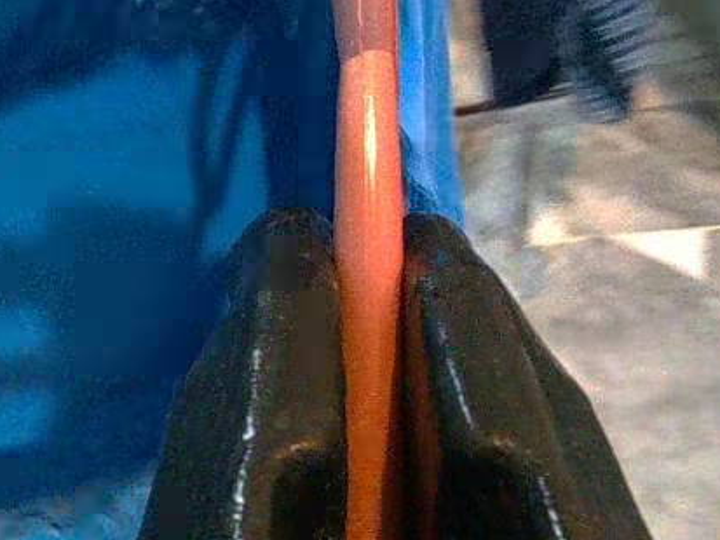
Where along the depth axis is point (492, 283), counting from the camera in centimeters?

7.8 centimeters

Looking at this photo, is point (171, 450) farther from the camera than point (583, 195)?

no

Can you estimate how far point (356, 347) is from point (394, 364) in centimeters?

0.4 centimeters

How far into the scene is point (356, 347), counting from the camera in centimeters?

7.5 centimeters

